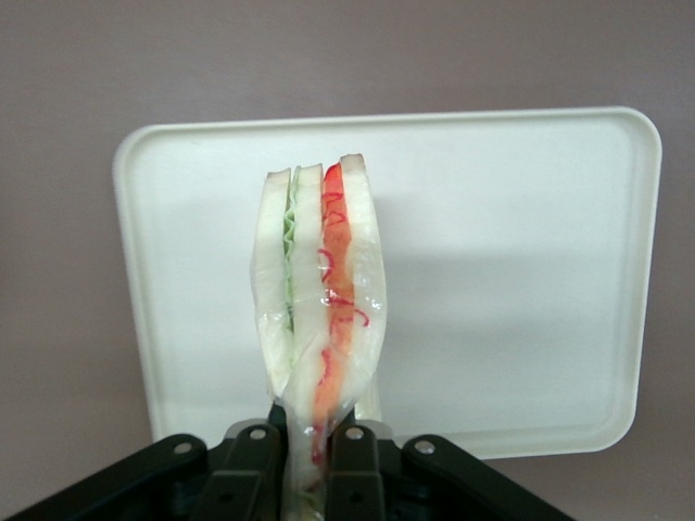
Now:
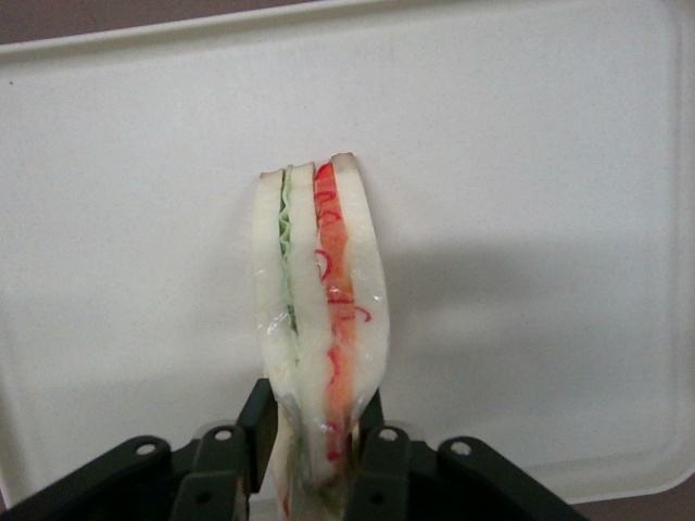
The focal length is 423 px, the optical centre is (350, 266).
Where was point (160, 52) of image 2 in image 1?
[299, 134]
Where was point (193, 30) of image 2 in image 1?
[323, 123]
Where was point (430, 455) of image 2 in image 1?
on the gripper
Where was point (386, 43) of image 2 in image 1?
[448, 143]
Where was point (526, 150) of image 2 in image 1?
[531, 219]
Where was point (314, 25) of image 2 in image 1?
[402, 127]
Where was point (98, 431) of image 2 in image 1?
[219, 385]
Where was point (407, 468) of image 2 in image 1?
on the gripper
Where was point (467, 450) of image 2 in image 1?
on the gripper
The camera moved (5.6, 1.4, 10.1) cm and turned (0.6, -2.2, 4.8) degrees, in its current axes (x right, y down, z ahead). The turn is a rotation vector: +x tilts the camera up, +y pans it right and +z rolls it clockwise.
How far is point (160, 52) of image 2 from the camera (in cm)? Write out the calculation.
Same point in image 1: (299, 134)
Lens distortion: small
Corrected for the turn = (299, 134) rotated by (-0.6, 2.2, -4.8) degrees = (305, 143)
Shift in x = 305 - 160 = 145 px
Pixels from centre = 305 - 350 = -45 px
Depth = (focal length * move right - pixels from centre * move ahead) / shift = (423 * 5.6 - (-45) * 10.1) / 145 = (2368.8 - (-454.5)) / 145 = 2823.3 / 145 = 19.5 cm
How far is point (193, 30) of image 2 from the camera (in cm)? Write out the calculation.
Same point in image 1: (323, 123)
Lens distortion: small
Corrected for the turn = (323, 123) rotated by (-0.6, 2.2, -4.8) degrees = (328, 130)
Shift in x = 328 - 193 = 135 px
Pixels from centre = 328 - 350 = -22 px
Depth = (focal length * move right - pixels from centre * move ahead) / shift = (423 * 5.6 - (-22) * 10.1) / 135 = (2368.8 - (-222.2)) / 135 = 2591 / 135 = 19.2 cm
